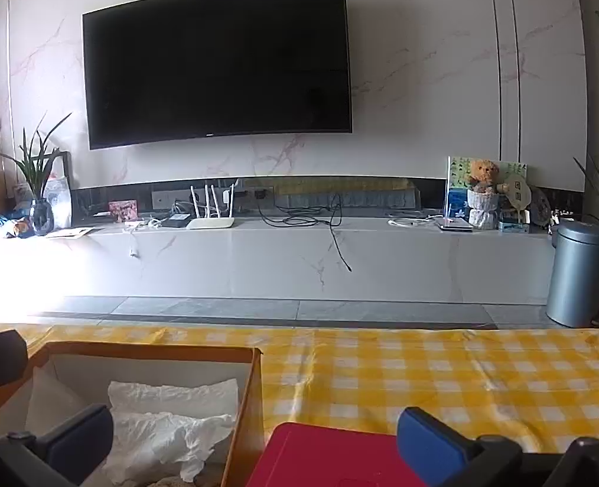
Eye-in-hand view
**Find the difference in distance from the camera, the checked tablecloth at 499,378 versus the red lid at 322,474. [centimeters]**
28

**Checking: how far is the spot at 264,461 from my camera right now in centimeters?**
22

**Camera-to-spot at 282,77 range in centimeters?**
170

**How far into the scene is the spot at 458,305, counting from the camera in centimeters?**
169

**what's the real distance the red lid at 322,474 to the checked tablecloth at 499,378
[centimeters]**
36

